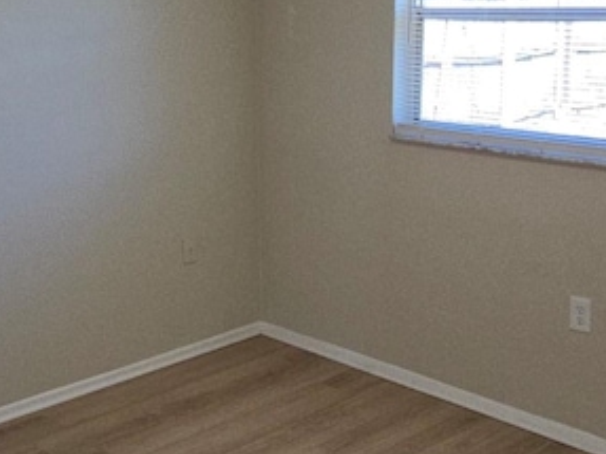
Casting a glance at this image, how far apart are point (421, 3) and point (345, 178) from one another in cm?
80

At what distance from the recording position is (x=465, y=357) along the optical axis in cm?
377

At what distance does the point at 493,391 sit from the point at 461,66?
1.26 m

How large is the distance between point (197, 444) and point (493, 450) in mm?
1062

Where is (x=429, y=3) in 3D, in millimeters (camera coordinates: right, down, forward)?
(489, -875, 3678)

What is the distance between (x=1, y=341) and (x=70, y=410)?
1.33 ft

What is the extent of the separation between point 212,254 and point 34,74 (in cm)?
123

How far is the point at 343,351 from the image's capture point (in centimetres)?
421

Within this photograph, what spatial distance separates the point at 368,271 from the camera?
13.3ft

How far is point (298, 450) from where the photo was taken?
3.39 m

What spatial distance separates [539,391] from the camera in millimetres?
3562

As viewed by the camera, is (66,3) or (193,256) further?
(193,256)

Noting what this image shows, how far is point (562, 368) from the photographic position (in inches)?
137

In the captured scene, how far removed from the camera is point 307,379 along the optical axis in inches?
158

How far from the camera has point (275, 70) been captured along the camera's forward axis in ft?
13.8

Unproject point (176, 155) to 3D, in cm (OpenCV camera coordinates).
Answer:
(-55, -31, 400)

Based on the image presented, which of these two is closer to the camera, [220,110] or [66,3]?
[66,3]

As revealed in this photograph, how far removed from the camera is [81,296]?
3.74 m

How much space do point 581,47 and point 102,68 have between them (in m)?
1.79

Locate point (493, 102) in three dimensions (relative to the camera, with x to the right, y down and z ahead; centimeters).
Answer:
(70, -47, 356)
